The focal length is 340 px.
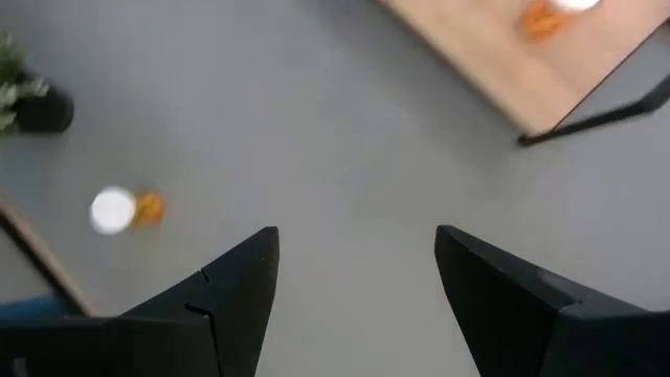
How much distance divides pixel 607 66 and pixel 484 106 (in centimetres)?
11.4

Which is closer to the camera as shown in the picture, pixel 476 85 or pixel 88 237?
pixel 476 85

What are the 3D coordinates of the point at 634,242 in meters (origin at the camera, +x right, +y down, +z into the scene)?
(0.323, 0.058, 0.360)

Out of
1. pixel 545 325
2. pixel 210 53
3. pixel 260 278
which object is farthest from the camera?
pixel 210 53

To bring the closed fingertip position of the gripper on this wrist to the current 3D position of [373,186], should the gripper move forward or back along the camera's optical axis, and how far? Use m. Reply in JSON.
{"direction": "forward", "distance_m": 0.288}

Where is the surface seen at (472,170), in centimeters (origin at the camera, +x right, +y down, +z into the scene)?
(15.8, -2.0, 38.4)

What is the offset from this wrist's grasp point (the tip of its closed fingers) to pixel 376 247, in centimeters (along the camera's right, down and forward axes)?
(4.0, 5.0, 28.6)

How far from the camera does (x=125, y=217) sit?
362 mm

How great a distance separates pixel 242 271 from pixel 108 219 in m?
0.363

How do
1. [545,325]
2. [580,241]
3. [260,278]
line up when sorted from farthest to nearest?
[580,241] > [260,278] > [545,325]

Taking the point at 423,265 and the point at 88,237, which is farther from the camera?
the point at 88,237

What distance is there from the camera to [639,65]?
0.363 metres

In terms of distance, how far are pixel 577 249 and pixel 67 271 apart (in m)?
0.620

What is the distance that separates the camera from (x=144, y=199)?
41.7 centimetres

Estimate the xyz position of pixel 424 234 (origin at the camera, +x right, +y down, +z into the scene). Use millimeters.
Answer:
(105, 52, 389)

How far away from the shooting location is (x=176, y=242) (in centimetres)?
42.5

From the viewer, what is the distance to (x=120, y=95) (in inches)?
17.22

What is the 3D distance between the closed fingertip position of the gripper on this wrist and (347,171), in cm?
29.5

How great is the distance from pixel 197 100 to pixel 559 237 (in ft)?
1.483

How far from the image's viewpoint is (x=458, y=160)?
38.6 centimetres

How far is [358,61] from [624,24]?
0.262 meters

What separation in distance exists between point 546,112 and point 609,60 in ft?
0.249

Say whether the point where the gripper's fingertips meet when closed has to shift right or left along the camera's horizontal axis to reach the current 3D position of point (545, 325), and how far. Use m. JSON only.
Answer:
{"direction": "right", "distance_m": 0.028}

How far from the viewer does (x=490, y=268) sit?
76 mm

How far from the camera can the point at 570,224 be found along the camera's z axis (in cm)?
36.9

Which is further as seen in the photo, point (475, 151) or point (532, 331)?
point (475, 151)

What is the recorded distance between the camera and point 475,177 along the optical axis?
38.3 centimetres
